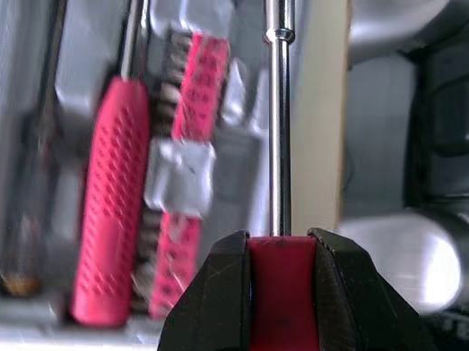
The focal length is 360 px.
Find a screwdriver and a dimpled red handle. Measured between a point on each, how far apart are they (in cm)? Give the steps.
Screwdriver: at (20, 268), depth: about 13.8 cm
Dimpled red handle: at (119, 147), depth: about 14.2 cm
Offset in the image plane: about 6.1 cm
Depth offset = 14.2 - 13.8 = 0.4 cm
Total distance = sqrt(offset in the image plane^2 + depth offset^2) = sqrt(6.1^2 + 0.4^2) = 6.1 cm
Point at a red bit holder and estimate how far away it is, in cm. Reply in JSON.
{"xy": [195, 114], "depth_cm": 15.2}
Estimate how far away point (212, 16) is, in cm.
15.1
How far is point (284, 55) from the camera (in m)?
0.10
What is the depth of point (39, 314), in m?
0.14
